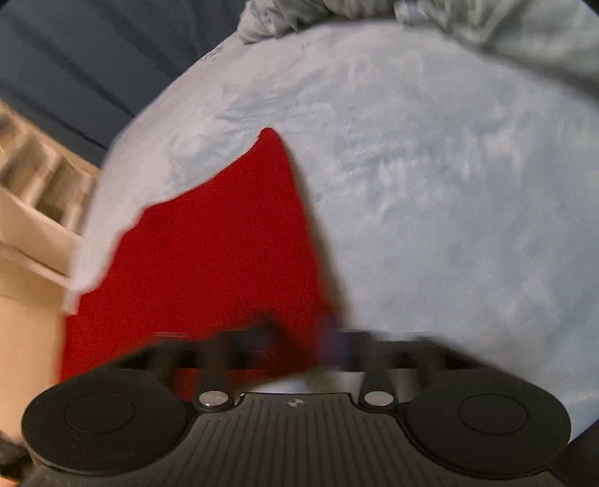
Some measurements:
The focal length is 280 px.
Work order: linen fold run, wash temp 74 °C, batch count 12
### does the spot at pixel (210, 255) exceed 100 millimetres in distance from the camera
yes

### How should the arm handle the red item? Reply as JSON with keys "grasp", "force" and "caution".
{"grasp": "pinch a raised fold or a free edge", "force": "light", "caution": "avoid catching the sheet underneath"}

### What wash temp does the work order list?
74 °C

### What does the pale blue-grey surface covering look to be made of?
Soft fabric

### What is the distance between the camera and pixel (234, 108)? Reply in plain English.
The distance from the camera to pixel (234, 108) comes out to 475 millimetres.

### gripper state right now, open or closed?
Looks open

